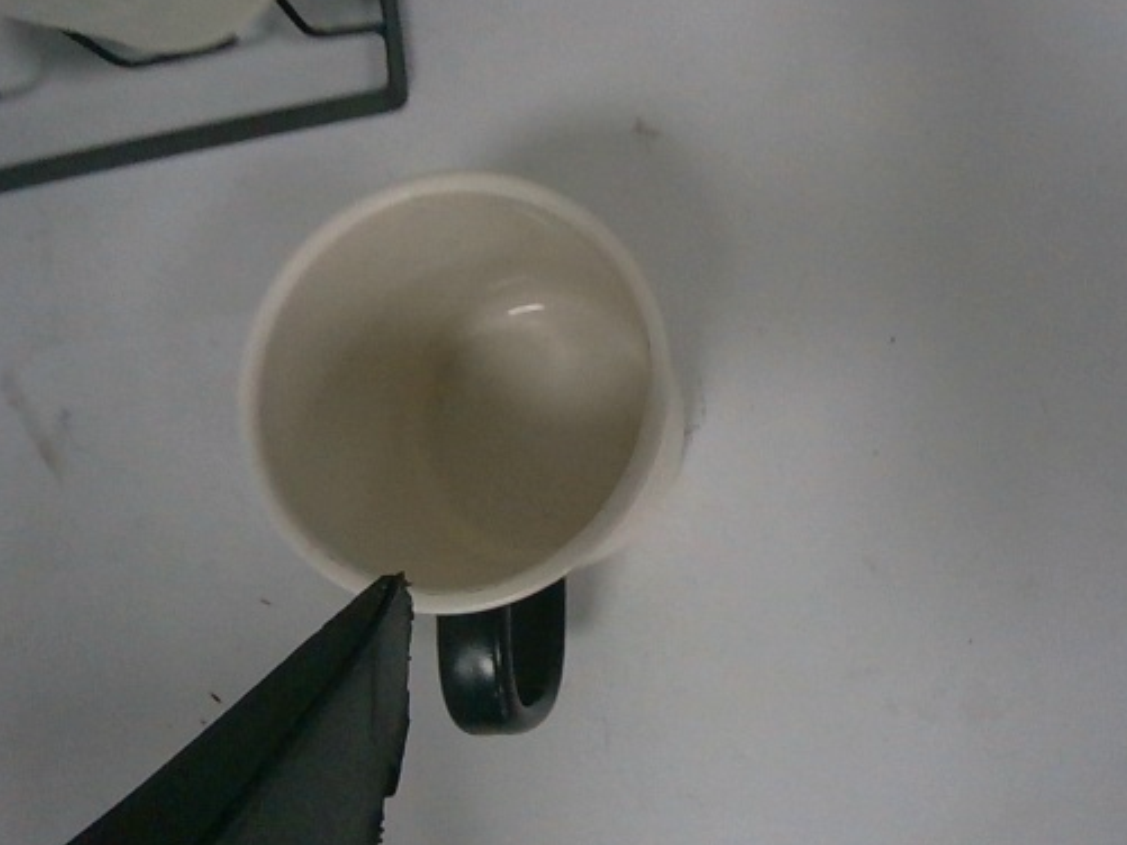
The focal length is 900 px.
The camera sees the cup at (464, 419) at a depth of twenty-eight centimetres.
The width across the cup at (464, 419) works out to nine centimetres.
